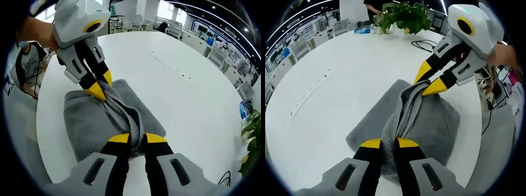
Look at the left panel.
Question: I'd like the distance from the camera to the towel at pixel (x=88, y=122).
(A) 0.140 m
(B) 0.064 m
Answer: A

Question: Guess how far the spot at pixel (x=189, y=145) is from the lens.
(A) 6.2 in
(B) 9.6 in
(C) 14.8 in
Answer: A

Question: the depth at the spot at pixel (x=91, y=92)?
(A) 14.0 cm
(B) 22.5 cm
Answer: A

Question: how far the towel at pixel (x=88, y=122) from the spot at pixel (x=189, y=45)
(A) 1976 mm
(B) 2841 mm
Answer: B

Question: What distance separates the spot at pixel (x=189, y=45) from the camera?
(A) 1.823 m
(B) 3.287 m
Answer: A

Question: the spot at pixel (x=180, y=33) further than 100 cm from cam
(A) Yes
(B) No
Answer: A

